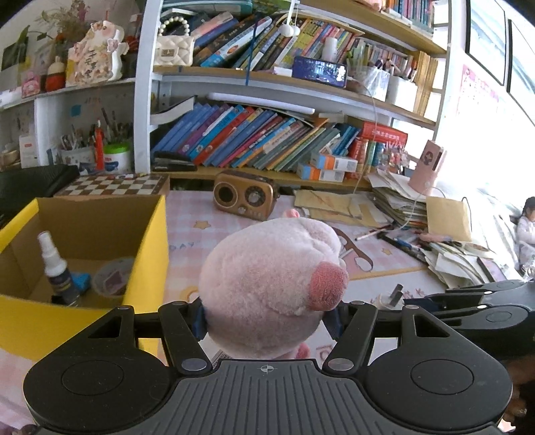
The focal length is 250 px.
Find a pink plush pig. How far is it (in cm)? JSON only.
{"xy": [267, 287], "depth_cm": 10.0}
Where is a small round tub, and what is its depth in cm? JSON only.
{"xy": [111, 277], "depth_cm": 27.6}
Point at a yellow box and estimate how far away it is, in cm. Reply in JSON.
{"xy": [146, 254], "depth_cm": 23.3}
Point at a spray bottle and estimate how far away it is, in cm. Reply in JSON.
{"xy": [55, 267], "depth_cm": 21.3}
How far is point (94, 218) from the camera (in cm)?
31.4
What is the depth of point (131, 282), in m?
0.178
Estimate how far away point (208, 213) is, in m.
0.549
